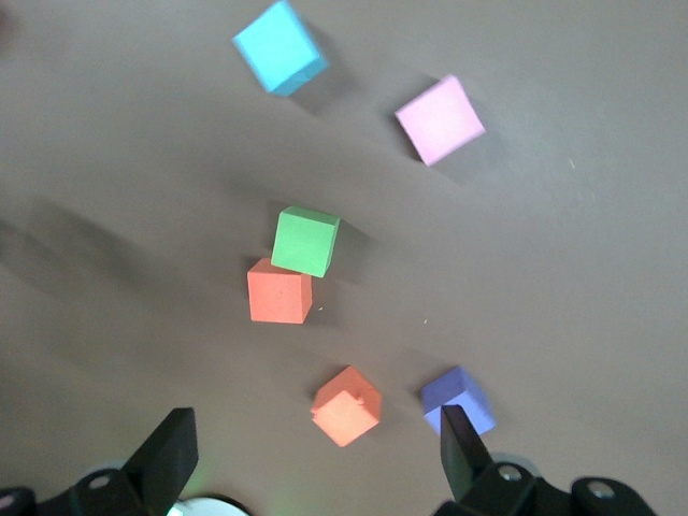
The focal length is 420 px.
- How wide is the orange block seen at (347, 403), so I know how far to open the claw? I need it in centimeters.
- Roughly 8.1 centimeters.
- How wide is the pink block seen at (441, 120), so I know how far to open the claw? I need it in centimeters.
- Roughly 6.1 centimeters.
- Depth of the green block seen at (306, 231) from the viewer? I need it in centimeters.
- Around 43.9 centimeters.
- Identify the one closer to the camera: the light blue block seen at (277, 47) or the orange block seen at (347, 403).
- The light blue block, it seems.
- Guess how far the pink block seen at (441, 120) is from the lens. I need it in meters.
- It's roughly 0.389 meters from the lens.
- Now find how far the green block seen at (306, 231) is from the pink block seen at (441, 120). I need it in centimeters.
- That's roughly 17.2 centimeters.
